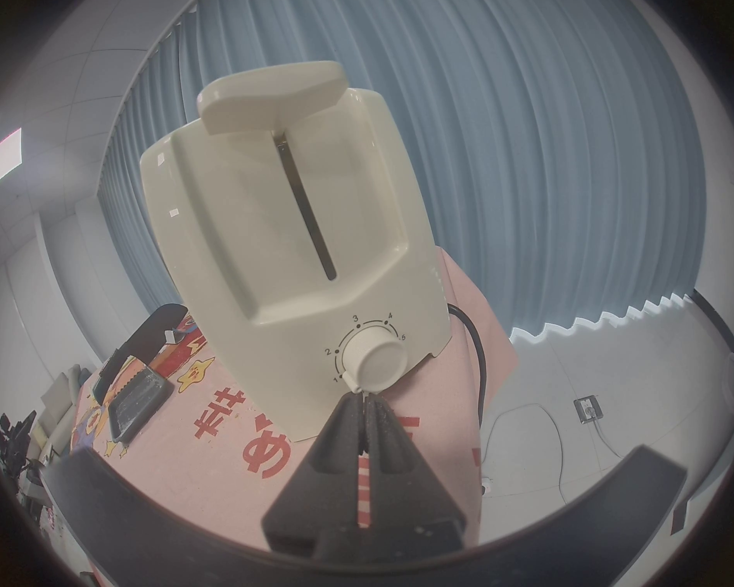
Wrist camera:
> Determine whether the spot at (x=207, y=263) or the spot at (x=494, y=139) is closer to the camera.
spot at (x=207, y=263)
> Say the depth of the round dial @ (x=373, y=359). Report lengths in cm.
8.3
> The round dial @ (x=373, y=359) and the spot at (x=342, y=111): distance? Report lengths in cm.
10.9
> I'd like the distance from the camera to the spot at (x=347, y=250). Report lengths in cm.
8.7
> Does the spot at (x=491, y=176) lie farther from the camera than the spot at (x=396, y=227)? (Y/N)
Y
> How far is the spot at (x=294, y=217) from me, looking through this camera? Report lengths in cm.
7.3
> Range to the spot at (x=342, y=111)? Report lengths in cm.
6.8
